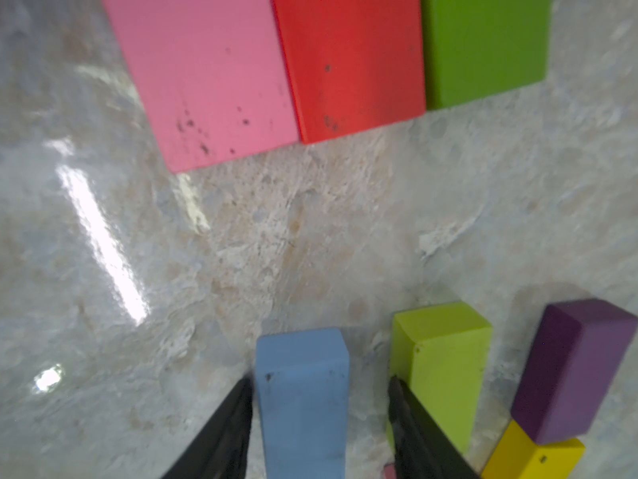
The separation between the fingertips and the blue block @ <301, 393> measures 0.020m.
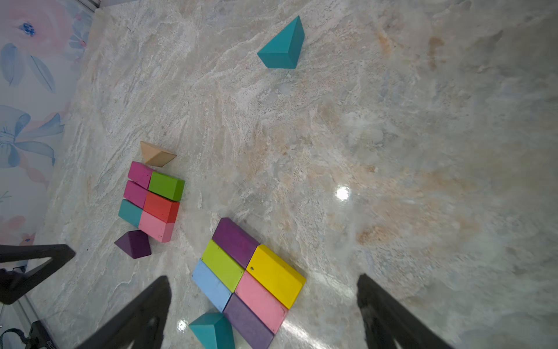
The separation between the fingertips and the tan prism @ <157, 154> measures 0.274m.
